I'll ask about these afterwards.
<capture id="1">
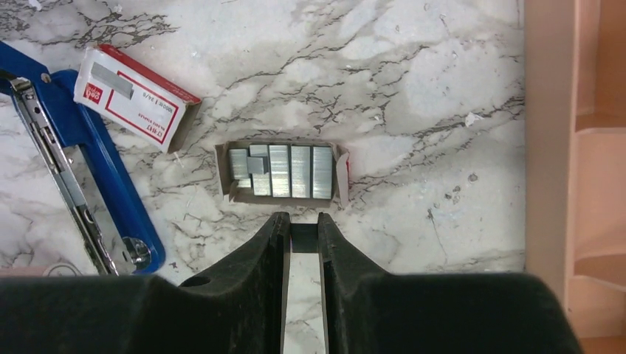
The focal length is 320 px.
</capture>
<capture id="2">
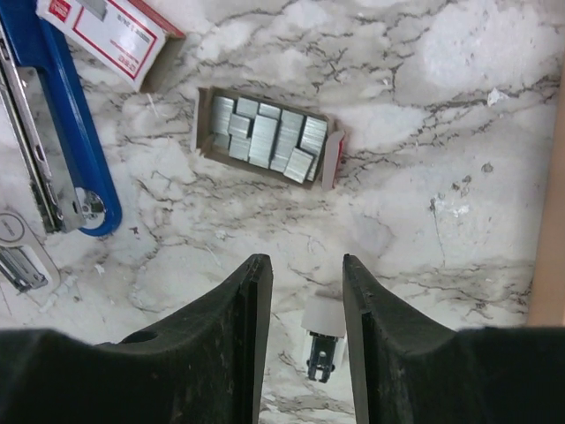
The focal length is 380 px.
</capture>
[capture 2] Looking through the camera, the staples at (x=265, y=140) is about 0.213 meters away.
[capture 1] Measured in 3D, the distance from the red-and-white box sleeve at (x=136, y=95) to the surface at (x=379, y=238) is 0.180 meters.
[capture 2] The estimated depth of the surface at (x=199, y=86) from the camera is 0.224 meters.
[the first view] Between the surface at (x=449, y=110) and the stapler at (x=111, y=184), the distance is 0.227 meters.
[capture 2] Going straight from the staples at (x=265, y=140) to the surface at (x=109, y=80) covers 0.103 meters.
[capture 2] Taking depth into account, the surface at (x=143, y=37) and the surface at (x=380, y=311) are 0.190 meters apart.
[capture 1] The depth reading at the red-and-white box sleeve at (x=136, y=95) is 0.193 meters.
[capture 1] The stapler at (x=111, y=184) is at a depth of 0.218 meters.
